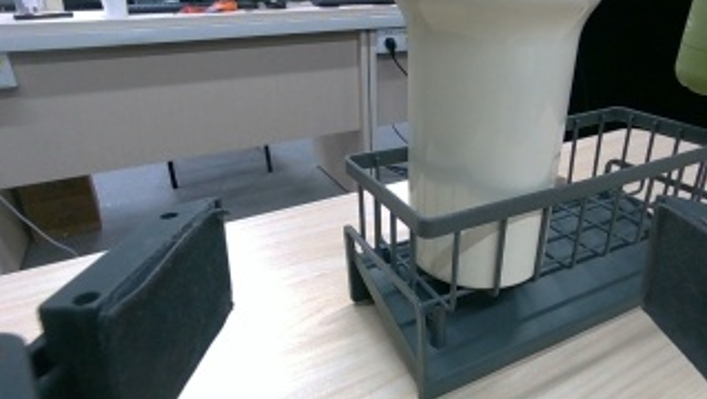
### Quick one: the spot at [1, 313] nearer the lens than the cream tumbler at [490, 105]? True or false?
False

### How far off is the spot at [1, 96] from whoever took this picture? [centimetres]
128.3 cm

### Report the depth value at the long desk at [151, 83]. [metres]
1.409 m

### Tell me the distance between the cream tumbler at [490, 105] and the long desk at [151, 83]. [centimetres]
138.9 cm

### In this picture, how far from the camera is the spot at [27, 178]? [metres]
1.388 m

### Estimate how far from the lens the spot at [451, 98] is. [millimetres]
209 mm

